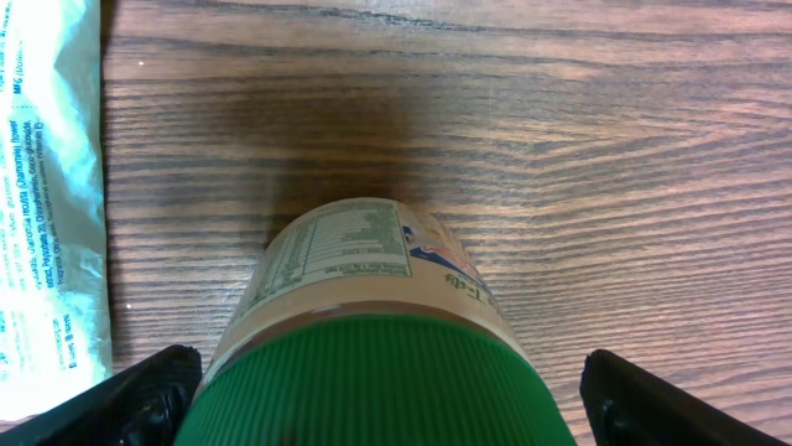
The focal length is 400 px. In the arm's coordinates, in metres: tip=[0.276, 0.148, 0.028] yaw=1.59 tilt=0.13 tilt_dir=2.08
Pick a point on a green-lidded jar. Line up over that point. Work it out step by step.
Green-lidded jar: pixel (369, 357)
Going straight down, the gripper lands at: (379, 290)
Offset right in the picture ~ -0.006 m
Offset up in the picture ~ 0.029 m, ignoring height (the point only appears below the landing spot because of the viewpoint)
Picture right, in the arm's axes = (cos(yaw), sin(yaw)) = (cos(1.59), sin(1.59)) = (-0.019, 1.000)
Picture up, in the arm's axes = (-sin(yaw), cos(yaw)) = (-1.000, -0.019)
Move = offset right * picture right + offset up * picture up = -0.006 * (-0.019, 1.000) + 0.029 * (-1.000, -0.019) = (-0.029, -0.007) m
Target = tip + move = (0.276, 0.148) + (-0.029, -0.007) = (0.247, 0.141) m
Length of the move = sqrt((-0.029)**2 + (-0.007)**2) = 0.030 m
Lined up before moving (within 0.02 m)? 0.030 >= 0.02, so no
